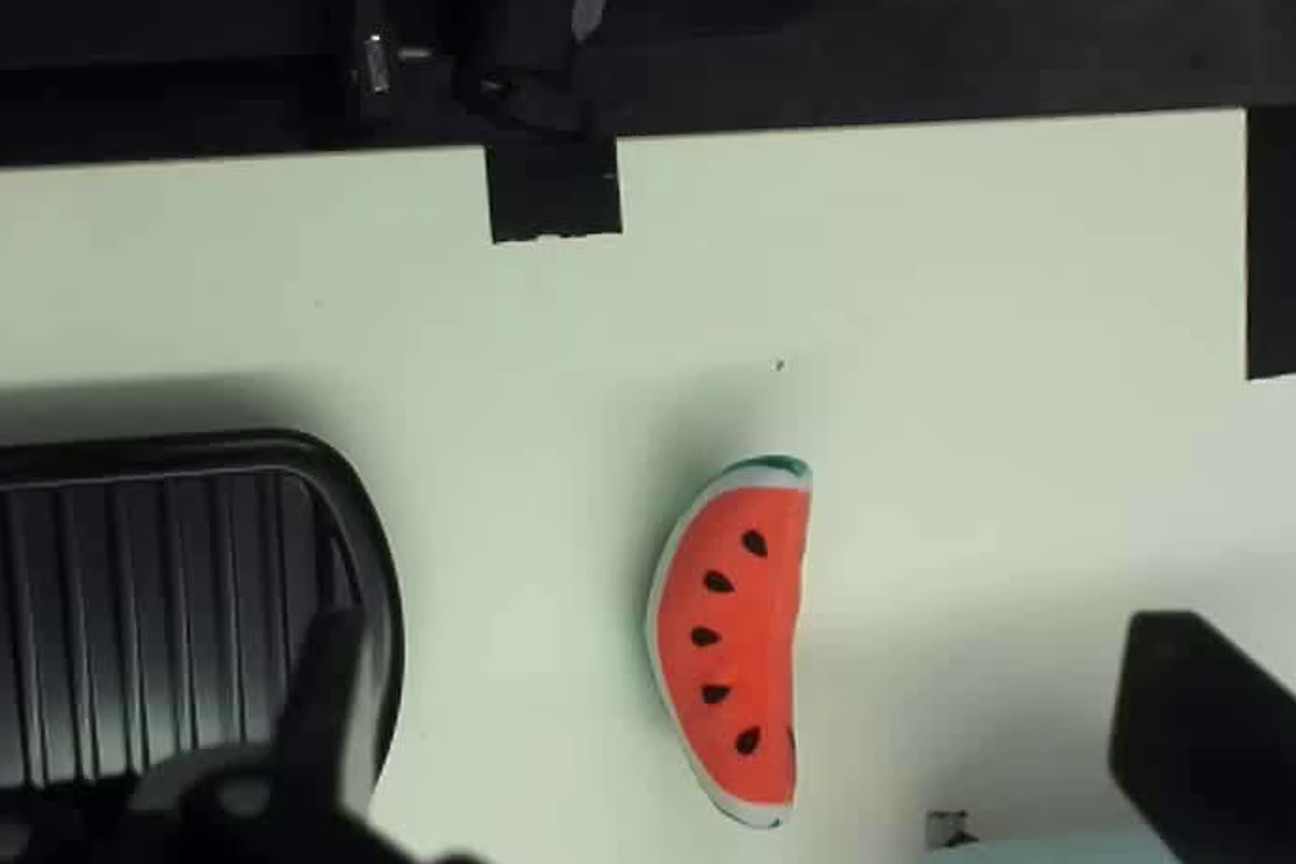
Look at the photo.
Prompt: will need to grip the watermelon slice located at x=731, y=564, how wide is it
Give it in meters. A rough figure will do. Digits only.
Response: 0.05

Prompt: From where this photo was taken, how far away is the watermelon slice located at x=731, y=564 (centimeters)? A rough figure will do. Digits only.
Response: 50

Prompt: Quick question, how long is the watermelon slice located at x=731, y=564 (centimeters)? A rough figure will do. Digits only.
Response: 12

